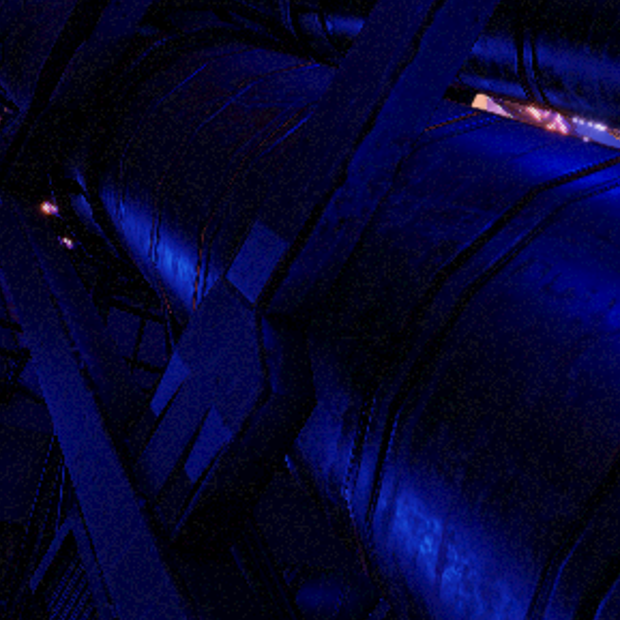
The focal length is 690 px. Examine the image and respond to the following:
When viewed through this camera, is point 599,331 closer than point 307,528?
Yes

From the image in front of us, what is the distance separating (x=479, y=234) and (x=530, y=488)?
54 centimetres

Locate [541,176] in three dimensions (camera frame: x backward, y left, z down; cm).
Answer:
(-160, -52, -31)

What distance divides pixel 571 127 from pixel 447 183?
111 feet

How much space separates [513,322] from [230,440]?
61 cm

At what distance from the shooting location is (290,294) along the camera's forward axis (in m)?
1.46

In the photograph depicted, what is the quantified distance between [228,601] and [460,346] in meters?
0.68

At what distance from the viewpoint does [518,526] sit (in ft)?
4.09

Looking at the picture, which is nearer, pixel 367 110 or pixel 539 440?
pixel 539 440

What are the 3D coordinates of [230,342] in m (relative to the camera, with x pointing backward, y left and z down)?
(-1.55, 0.18, 0.06)

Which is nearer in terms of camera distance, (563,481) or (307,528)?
(563,481)

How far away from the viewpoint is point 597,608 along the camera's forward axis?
3.72ft

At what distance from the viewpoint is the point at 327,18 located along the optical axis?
3.67 meters

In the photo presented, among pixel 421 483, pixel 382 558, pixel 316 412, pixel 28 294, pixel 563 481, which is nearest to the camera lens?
pixel 563 481

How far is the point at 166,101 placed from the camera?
9.39 feet

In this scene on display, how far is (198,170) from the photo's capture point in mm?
2435

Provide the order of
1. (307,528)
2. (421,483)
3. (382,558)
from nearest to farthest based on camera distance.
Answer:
(421,483) → (382,558) → (307,528)

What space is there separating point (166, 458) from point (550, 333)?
0.87 m

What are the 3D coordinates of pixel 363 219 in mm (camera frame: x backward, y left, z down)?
(-1468, -109, -200)

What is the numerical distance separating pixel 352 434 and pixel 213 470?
1.13ft

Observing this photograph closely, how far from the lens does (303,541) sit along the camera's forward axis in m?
6.15

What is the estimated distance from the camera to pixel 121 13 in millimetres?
3077

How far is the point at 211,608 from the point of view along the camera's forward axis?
4.57 feet
